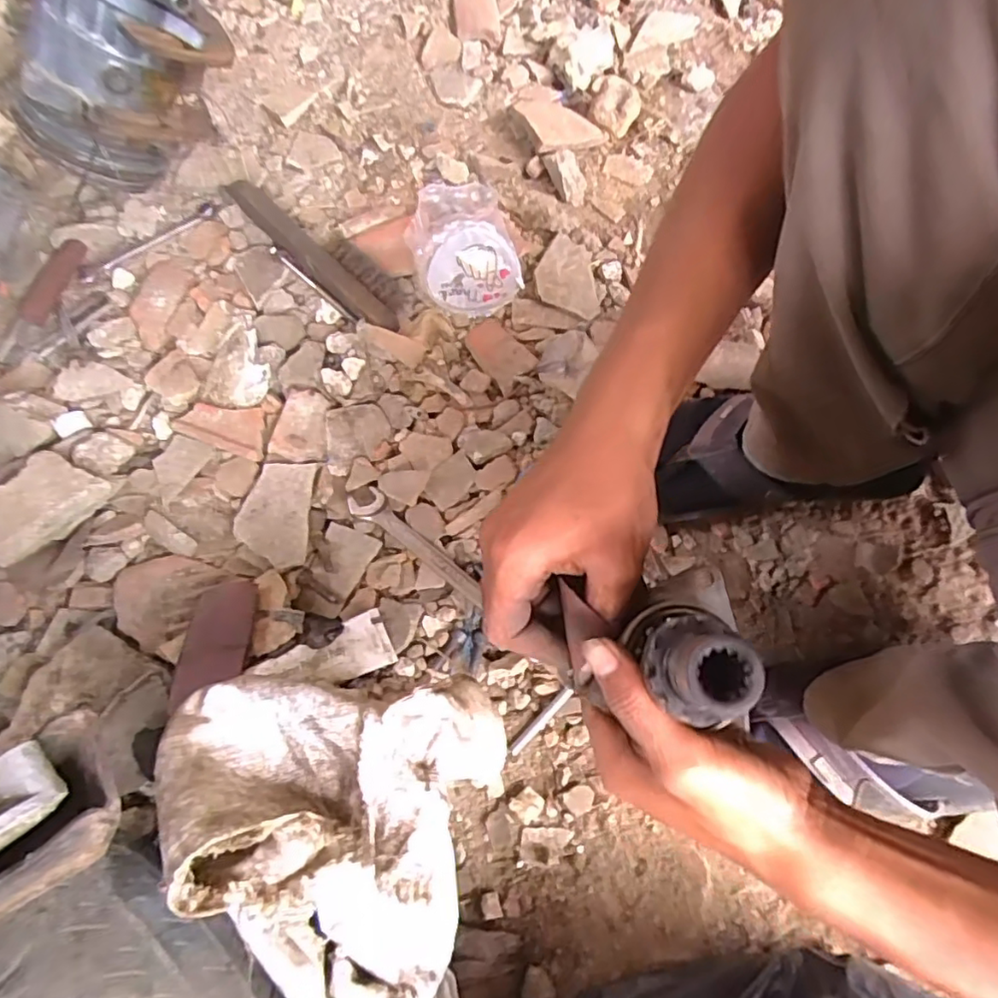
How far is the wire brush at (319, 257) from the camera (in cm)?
59.7
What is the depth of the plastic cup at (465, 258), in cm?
58.3
